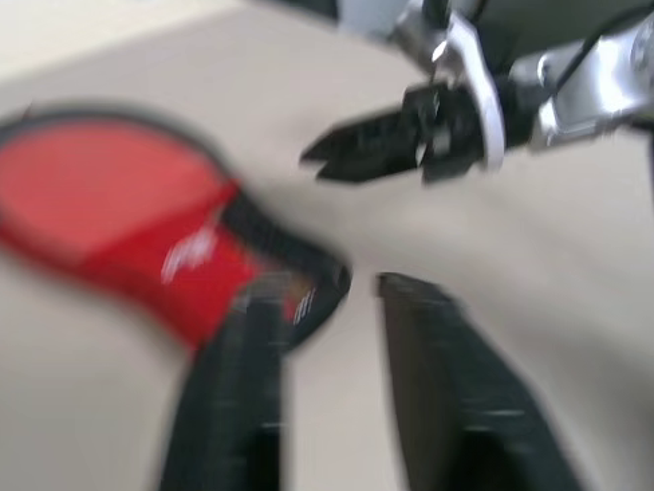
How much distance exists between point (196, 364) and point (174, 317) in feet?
0.723

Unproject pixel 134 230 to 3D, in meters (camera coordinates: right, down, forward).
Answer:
(-0.119, -0.010, 0.320)

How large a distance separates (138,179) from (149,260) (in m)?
0.088

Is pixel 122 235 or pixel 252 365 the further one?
pixel 122 235

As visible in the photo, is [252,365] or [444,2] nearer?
[252,365]

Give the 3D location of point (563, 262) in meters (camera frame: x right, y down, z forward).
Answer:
(0.183, 0.013, 0.422)

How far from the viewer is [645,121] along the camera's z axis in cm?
32.7

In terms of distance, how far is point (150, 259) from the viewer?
0.994 ft

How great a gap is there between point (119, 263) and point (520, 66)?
271 mm

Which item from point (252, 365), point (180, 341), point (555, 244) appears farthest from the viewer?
point (555, 244)

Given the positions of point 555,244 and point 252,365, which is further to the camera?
point 555,244

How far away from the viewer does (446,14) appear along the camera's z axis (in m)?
0.312

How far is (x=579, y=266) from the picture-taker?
42.4cm

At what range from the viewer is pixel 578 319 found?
0.377 m

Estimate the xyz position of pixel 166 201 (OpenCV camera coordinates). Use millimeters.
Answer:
(-108, -29, 349)

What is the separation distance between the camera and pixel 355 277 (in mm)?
356

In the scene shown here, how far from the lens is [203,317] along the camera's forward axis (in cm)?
27.9

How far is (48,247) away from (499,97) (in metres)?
0.279

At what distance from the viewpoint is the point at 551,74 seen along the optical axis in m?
0.325

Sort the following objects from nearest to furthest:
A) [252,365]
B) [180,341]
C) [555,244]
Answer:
[252,365] < [180,341] < [555,244]

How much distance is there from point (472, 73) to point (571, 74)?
0.199 ft

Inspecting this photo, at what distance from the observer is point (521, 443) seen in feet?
0.217

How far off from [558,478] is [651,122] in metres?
0.327
